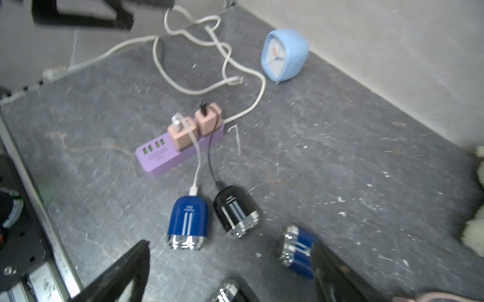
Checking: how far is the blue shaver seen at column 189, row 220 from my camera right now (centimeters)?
That's 24.0 centimeters.
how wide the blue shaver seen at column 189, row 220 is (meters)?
Approximately 0.053 meters.
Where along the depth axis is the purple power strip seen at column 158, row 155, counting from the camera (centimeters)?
The purple power strip seen at column 158, row 155 sits about 28.2 centimeters away.
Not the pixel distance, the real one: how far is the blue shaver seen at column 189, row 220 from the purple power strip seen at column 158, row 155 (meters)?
Around 0.113 meters.
